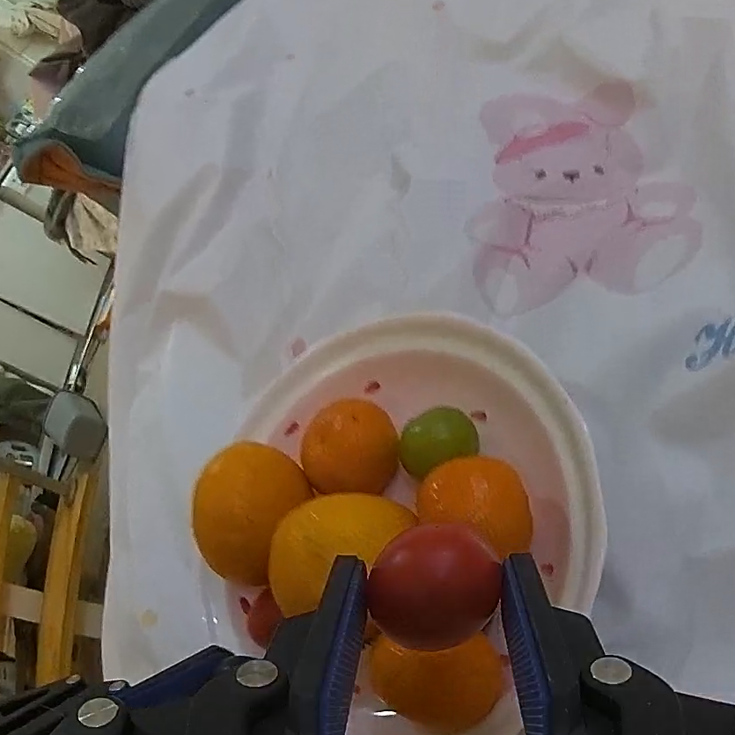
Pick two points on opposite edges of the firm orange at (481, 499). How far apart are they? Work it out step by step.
Actual size ≈ 3.9 cm
Opposite edges: (426, 475), (533, 523)
Size in the image = sqrt((533 - 426)^2 + (523 - 475)^2) = 117 px
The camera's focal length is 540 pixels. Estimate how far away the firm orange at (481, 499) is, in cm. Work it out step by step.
Depth = focal length * actual size / size in the image = 540 * 3.9 / 117 = 18.0 cm
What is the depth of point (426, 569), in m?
0.118
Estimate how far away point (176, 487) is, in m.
0.293
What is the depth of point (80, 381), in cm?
201.0
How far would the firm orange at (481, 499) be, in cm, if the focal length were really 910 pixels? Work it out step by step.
Depth = focal length * actual size / size in the image = 910 * 3.9 / 117 = 30.3 cm
